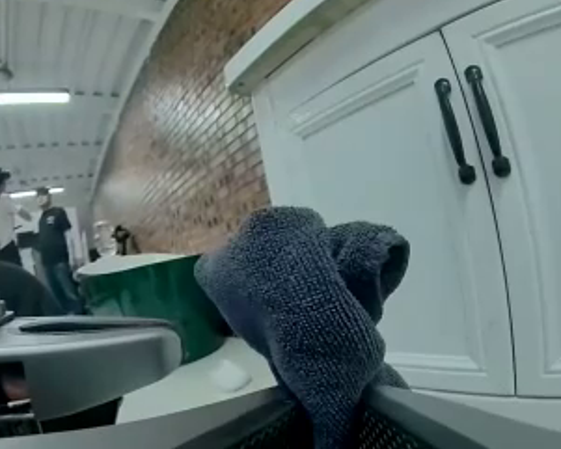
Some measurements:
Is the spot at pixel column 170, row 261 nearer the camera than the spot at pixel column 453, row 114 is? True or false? False
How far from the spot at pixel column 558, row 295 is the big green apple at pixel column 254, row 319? I can't spot any big green apple.
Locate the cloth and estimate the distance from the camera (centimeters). column 308, row 306, 7.5 centimetres
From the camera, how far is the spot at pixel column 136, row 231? 303.1 centimetres
